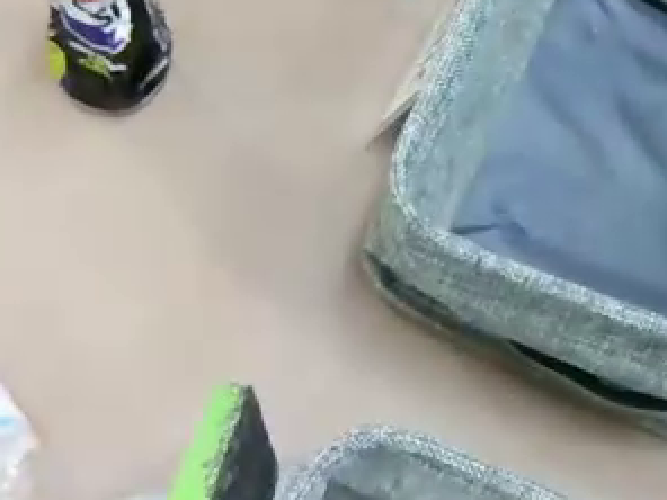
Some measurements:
[request] is the surface at column 656, row 426 closer than 50 centimeters to the camera
[reply] yep
[request] So how far away from us is the surface at column 111, row 95 in this picture? Measure in centimetres.
[reply] 37.2 centimeters
[request] Please tell me the depth of the surface at column 481, row 300 as seen from the camera. Measure in centimetres.
[reply] 30.3 centimeters
[request] Guess how far the surface at column 381, row 131 is from the lens. Measure in centimetres.
[reply] 40.1 centimeters
[request] Estimate the true distance between the surface at column 481, row 300 and the surface at column 656, row 426. Measure in centimetres.
[reply] 12.1 centimeters
